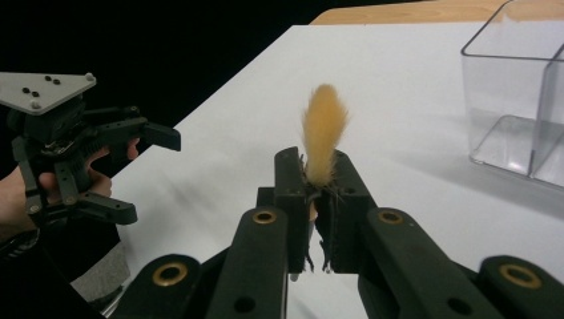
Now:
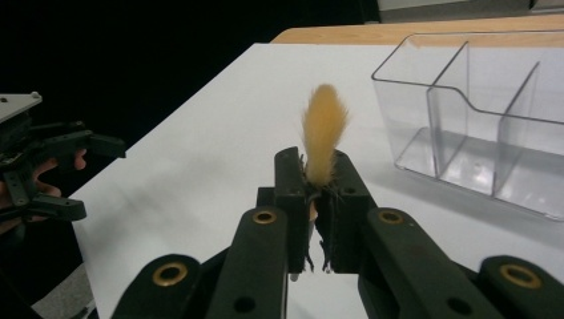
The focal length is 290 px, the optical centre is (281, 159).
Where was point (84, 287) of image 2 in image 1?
[119, 267]
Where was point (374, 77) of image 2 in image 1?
[465, 53]
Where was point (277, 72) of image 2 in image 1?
[320, 55]
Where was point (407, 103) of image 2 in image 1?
[509, 83]
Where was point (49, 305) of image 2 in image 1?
[89, 280]
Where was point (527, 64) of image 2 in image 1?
out of view
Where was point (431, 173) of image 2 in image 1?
[520, 170]
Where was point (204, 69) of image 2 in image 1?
[236, 55]
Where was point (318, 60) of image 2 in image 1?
[366, 41]
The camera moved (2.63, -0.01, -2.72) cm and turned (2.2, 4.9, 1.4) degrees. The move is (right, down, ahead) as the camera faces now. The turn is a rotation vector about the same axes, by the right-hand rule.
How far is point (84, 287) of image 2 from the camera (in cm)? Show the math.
Match in image 1: (119, 267)
Lens distortion: small
With the camera's turn undone = (119, 267) rotated by (-2.2, -4.9, -1.4) degrees = (85, 291)
Disparity in y = 291 - 287 = 4 px, too small to triangulate
Depth ≈ 140.2 cm
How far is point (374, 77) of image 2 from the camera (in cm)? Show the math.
Match in image 1: (465, 53)
Lens distortion: small
With the camera's turn undone = (465, 53) rotated by (-2.2, -4.9, -1.4) degrees = (428, 66)
Disparity in x = 428 - 374 = 54 px
Pixels from centre = 428 - 281 = 147 px
Depth = (focal length * move right - pixels from centre * move ahead) / disparity = (290 * 2.63 - 147 * (-2.72)) / 54 = (762.7 - (-399.84)) / 54 = 1162.54 / 54 = 21.5 cm
